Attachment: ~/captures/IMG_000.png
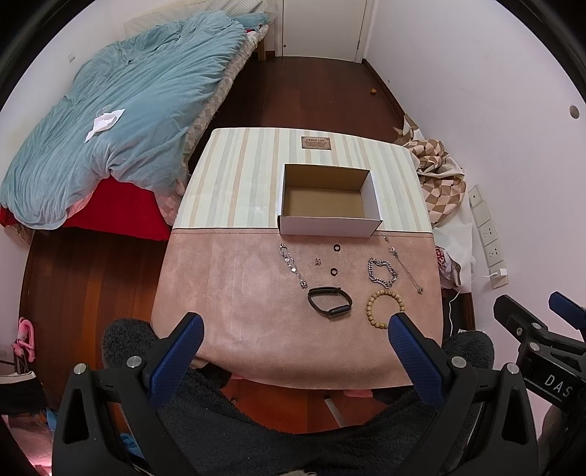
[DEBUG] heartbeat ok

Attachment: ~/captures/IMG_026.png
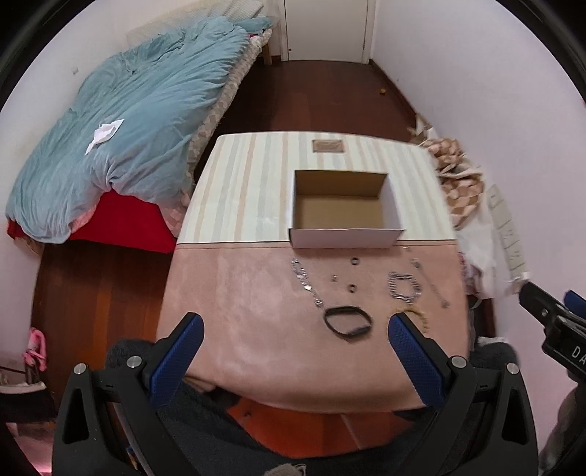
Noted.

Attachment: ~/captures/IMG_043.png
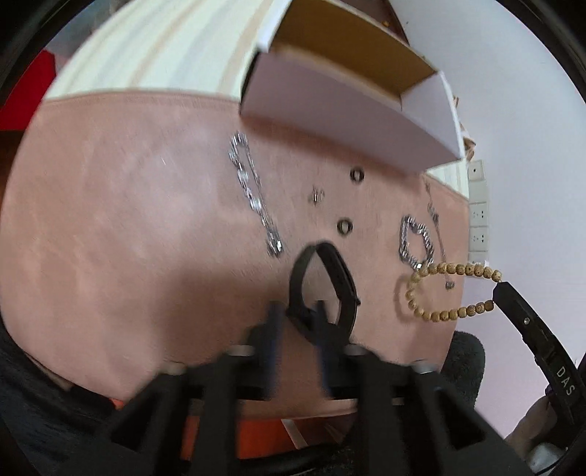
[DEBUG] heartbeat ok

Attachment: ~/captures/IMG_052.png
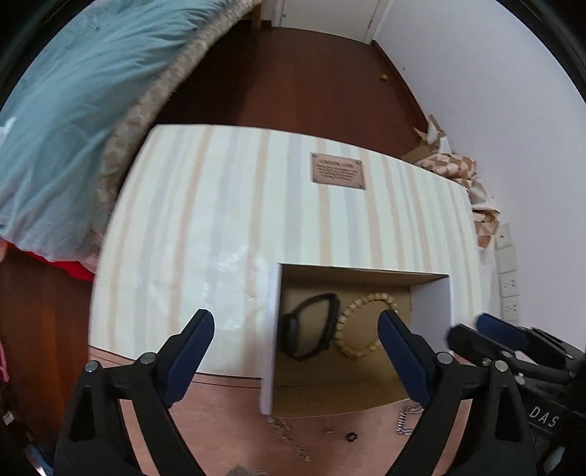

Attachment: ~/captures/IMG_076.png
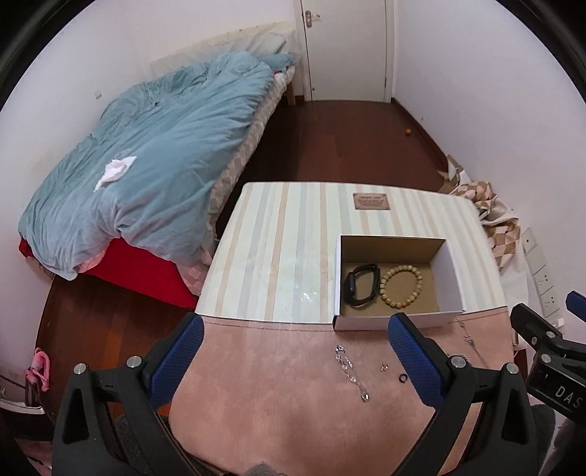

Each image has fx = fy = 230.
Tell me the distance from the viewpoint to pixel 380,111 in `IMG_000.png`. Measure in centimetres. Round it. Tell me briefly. Looks like 135 centimeters.
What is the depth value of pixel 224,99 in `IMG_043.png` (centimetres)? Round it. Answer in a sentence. That's 14 centimeters.
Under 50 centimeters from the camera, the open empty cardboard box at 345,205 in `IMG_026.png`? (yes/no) yes
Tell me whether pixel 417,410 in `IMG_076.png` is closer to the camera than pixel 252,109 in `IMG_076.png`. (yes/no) yes
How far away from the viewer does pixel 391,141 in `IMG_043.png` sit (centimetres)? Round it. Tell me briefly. 16 centimeters.
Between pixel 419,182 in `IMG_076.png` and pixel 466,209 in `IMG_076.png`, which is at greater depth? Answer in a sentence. Pixel 419,182 in `IMG_076.png` is farther.
